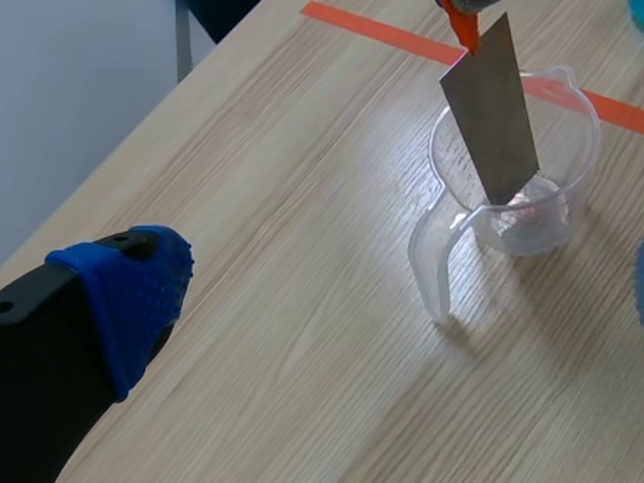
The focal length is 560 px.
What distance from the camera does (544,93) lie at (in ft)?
1.072

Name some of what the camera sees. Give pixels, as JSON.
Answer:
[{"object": "clear cup", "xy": [544, 207]}]

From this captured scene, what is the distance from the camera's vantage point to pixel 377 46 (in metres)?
0.507

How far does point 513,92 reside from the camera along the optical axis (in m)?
0.275

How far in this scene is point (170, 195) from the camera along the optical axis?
0.516m

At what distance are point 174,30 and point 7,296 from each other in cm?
181.5

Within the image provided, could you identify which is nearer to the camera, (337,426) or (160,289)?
(160,289)

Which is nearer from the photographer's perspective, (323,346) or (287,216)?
(323,346)

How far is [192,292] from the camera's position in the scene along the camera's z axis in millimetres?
451

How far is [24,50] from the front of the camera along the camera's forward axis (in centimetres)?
105.1

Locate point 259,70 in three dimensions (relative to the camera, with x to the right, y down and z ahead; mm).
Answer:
(-61, -168, 555)

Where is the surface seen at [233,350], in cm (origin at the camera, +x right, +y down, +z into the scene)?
(-6.3, 7.8, 41.1)

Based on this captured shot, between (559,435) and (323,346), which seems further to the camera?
(323,346)

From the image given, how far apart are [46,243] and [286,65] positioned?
0.283 metres

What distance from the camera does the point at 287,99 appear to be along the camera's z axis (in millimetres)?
518

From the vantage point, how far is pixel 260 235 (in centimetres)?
45.3

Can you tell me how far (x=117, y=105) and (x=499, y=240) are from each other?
44.36 inches

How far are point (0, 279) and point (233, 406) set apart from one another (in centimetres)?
29.7
